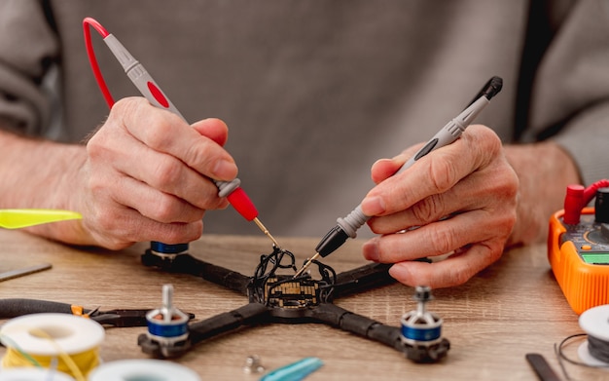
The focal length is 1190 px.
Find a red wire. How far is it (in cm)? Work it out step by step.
Location: (93, 58)
Opposite edges: (88, 18), (109, 107)
Apparent size = √((109 - 88)² + (107 - 18)²) = 91 px
Physical size ≈ 5.4 cm
Distance from the camera = focal length · physical size / apparent size = 1190 · 5.4 / 91 = 70.6 cm
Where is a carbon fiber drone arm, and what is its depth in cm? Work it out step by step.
Location: (198, 270)
Opposite edges: (142, 255), (248, 284)
Apparent size = √((248 - 142)² + (284 - 255)²) = 110 px
Physical size ≈ 6.3 cm
Distance from the camera = focal length · physical size / apparent size = 1190 · 6.3 / 110 = 68.2 cm
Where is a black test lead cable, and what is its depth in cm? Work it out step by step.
Location: (430, 146)
Opposite edges: (294, 277), (502, 80)
Apparent size = √((502 - 294)² + (277 - 80)²) = 286 px
Physical size ≈ 15.7 cm
Distance from the camera = focal length · physical size / apparent size = 1190 · 15.7 / 286 = 65.3 cm
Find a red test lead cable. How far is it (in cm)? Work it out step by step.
Location: (162, 103)
Opposite edges: (83, 21), (277, 246)
Apparent size = √((277 - 83)² + (246 - 21)²) = 297 px
Physical size ≈ 16.5 cm
Distance from the camera = focal length · physical size / apparent size = 1190 · 16.5 / 297 = 66.1 cm
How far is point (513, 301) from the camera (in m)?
0.661
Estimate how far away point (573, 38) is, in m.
0.916
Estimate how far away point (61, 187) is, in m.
0.774
